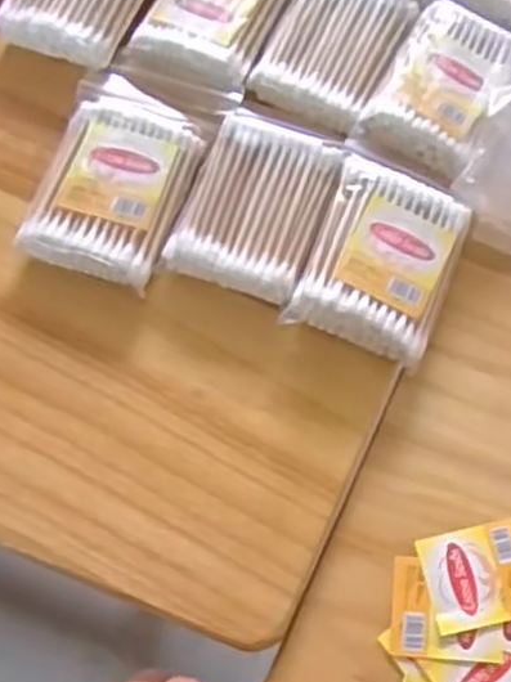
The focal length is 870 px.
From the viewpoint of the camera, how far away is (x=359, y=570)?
33.5 cm

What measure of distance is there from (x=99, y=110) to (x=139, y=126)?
0.062 ft

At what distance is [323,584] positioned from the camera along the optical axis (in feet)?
1.09

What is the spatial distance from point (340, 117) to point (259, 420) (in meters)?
0.14

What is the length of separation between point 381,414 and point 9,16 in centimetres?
24.2

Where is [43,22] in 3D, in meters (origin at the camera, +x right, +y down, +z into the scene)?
(-0.091, -0.135, 0.416)

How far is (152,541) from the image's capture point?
33.4 centimetres

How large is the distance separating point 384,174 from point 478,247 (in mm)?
51

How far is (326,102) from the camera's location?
400 mm

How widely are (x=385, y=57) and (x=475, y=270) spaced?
10.5 centimetres

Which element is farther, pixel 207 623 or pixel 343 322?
pixel 343 322

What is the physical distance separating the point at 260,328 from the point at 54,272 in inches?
3.56

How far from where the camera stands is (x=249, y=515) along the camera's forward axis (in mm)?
337

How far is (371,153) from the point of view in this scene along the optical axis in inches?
15.49

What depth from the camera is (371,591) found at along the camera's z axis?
0.33 m

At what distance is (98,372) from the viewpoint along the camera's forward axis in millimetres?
363

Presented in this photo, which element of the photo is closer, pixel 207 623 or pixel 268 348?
pixel 207 623

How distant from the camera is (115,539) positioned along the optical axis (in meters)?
0.33

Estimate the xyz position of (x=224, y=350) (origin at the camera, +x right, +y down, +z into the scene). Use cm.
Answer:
(-1.2, 0.5, 36.7)

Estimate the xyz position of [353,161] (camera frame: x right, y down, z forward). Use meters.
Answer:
(0.043, -0.074, 0.386)
